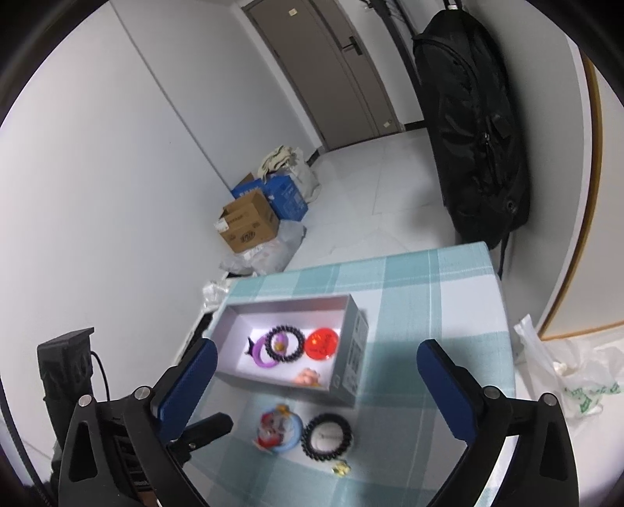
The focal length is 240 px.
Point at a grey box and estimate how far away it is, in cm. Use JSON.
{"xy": [293, 310], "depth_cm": 27.5}
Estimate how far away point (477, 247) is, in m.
0.258
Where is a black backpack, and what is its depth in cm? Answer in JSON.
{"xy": [471, 118], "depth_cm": 23.5}
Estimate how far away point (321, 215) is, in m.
1.410
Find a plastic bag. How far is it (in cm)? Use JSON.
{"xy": [269, 257], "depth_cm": 111.0}
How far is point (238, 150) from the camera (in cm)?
139.8
